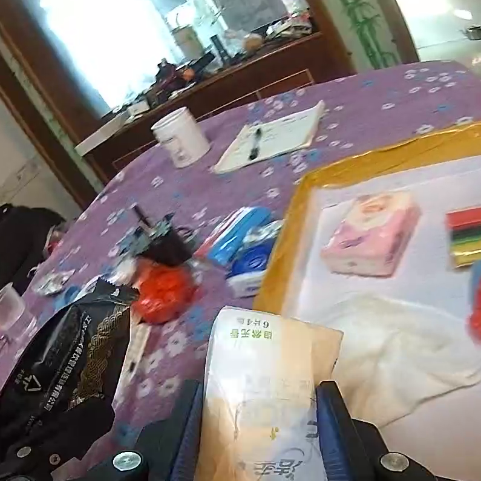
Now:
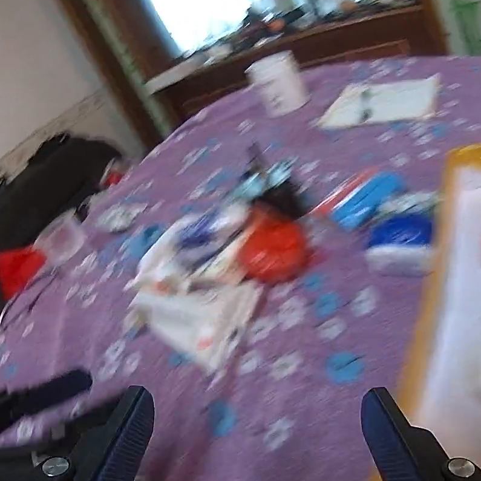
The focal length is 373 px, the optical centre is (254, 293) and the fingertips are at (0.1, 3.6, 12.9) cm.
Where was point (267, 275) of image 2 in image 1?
[154, 315]
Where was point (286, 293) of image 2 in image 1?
[173, 329]
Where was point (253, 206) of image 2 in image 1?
[140, 259]
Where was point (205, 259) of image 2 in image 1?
[108, 310]
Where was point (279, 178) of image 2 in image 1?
[162, 230]
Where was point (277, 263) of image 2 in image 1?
[161, 304]
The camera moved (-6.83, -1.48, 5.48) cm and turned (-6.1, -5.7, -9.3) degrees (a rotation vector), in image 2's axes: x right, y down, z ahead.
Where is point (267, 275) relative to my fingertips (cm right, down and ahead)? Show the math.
Match in image 1: (154, 315)
Lens distortion: small
Corrected for the turn = (154, 315) rotated by (6.1, 5.7, 9.3) degrees = (194, 262)
Shift in x = 194 - 267 = -73 px
Pixels from centre = 194 - 254 = -60 px
Depth = (focal length * move right - pixels from centre * move ahead) / shift = (373 * (-6.83) - (-60) * 5.48) / (-73) = (-2547.59 - (-328.8)) / (-73) = -2218.79 / (-73) = 30.4 cm
Right of the camera = (x - centre x) * depth / focal length = (267 - 254) * 30.4 / 373 = 1.1 cm
Down from the camera = (y - centre y) * depth / focal length = (275 - 293) * 30.4 / 373 = -1.5 cm
Offset = (right, down, depth) - fingertips = (1.1, -1.5, 30.4) - (0.1, 3.6, 12.9) = (1.0, -5.1, 17.5) cm
If I closed now, would that point be between the fingertips? no
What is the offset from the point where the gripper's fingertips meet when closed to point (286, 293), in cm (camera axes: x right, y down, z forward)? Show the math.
Match in image 1: (173, 329)
Lens distortion: small
Corrected for the turn = (173, 329) rotated by (6.1, 5.7, 9.3) degrees = (210, 279)
Shift in x = 210 - 286 = -76 px
Pixels from centre = 210 - 254 = -44 px
Depth = (focal length * move right - pixels from centre * move ahead) / shift = (373 * (-6.83) - (-44) * 5.48) / (-76) = (-2547.59 - (-241.12)) / (-76) = -2306.47 / (-76) = 30.3 cm
Right of the camera = (x - centre x) * depth / focal length = (286 - 254) * 30.3 / 373 = 2.6 cm
Down from the camera = (y - centre y) * depth / focal length = (293 - 293) * 30.3 / 373 = 0.0 cm
Offset = (right, down, depth) - fingertips = (2.6, 0.0, 30.3) - (0.1, 3.6, 12.9) = (2.5, -3.6, 17.4) cm
If I closed now, would that point be between the fingertips? no
